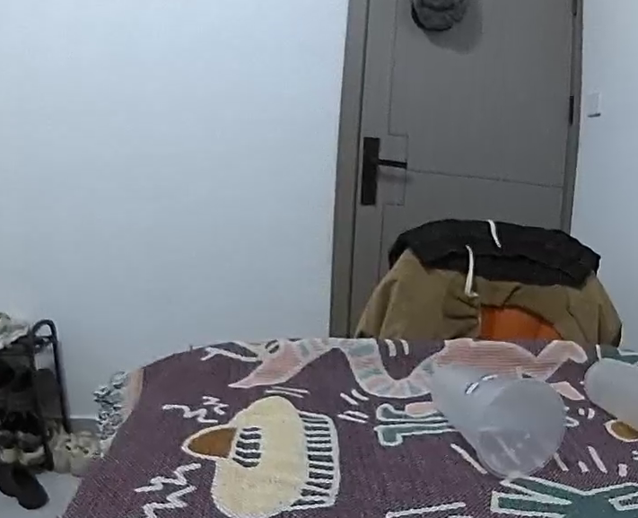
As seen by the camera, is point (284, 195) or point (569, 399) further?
point (284, 195)

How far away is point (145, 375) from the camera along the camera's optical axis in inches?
26.77

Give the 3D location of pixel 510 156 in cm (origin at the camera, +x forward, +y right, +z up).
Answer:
(194.9, 69.2, 39.8)

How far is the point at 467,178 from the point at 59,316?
62.34 inches

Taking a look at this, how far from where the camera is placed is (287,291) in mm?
1968

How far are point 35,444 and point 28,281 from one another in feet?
1.966

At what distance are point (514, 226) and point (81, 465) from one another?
160.9 cm

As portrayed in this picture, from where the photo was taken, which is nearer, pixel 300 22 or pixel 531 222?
pixel 300 22

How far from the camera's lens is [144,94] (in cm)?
184.4

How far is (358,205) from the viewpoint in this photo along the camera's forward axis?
76.09 inches

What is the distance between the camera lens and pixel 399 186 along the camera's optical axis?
1937 mm

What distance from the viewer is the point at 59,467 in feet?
5.675

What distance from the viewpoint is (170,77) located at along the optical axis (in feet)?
6.045

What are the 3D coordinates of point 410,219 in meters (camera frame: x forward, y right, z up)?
(1.953, 0.322, 0.144)

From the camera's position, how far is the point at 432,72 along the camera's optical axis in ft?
6.188

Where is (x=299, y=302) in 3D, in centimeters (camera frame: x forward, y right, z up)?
(197.7, -7.1, -15.6)

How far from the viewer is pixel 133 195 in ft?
6.191

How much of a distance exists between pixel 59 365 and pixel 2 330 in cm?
29.4

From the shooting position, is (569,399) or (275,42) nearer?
(569,399)

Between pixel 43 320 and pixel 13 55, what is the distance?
39.93 inches

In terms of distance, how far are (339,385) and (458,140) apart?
4.906 feet
